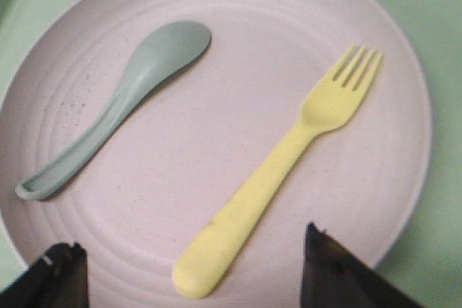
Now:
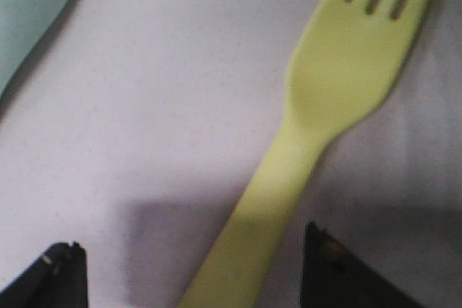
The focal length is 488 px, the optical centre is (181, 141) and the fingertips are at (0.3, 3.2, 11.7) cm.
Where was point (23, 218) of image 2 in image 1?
[139, 156]
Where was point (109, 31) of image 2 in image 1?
[212, 75]
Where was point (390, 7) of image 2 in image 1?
[352, 85]
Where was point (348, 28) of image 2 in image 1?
[332, 91]
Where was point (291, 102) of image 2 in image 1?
[301, 116]
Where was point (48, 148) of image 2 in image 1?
[164, 123]
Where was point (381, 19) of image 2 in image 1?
[348, 89]
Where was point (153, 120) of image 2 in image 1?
[226, 117]
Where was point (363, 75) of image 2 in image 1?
[337, 110]
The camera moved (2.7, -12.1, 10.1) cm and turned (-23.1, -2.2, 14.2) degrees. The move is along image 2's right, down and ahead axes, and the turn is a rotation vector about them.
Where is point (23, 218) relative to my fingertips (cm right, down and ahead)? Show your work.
Match in image 1: (139, 156)
Lens distortion: small
Without the rotation = (139, 156) rotated by (23.1, 2.2, -14.2) degrees = (135, -39)
Disparity in y = -39 − 218 = -257 px
Pixels from centre = -39 − 141 = -180 px
Depth = (focal length × move down − pixels from centre × move ahead) ÷ disparity = (488 × (-12.1) − (-180) × 10.1) ÷ (-257) = (-5904.8 − (-1818)) ÷ (-257) = -4086.8 ÷ (-257) = 15.9 cm
Right of the camera = (x − centre x) × depth ÷ focal length = (23 − 181) × 15.9 ÷ 488 = -5.1 cm
Down from the camera = (y − centre y) × depth ÷ focal length = (218 − 141) × 15.9 ÷ 488 = 2.5 cm
From the fingertips = (right, down, depth) − fingertips = (-5.1, 2.5, 15.9) − (0.3, 3.2, 11.7) = (-5.4, -0.7, 4.2) cm
Between the fingers? no
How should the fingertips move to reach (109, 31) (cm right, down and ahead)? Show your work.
Match in image 1: (212, 75)
Lens distortion: small
Without the rotation = (212, 75) rotated by (23.1, 2.2, -14.2) degrees = (190, -158)
Disparity in y = -158 − 31 = -189 px
Pixels from centre = -158 − 141 = -299 px
Depth = (focal length × move down − pixels from centre × move ahead) ÷ disparity = (488 × (-12.1) − (-299) × 10.1) ÷ (-189) = (-5904.8 − (-3019.9)) ÷ (-189) = -2884.9 ÷ (-189) = 15.3 cm
Right of the camera = (x − centre x) × depth ÷ focal length = (109 − 181) × 15.3 ÷ 488 = -2.3 cm
Down from the camera = (y − centre y) × depth ÷ focal length = (31 − 141) × 15.3 ÷ 488 = -3.4 cm
From the fingertips = (right, down, depth) − fingertips = (-2.3, -3.4, 15.3) − (0.3, 3.2, 11.7) = (-2.6, -6.6, 3.6) cm
Between the fingers? no
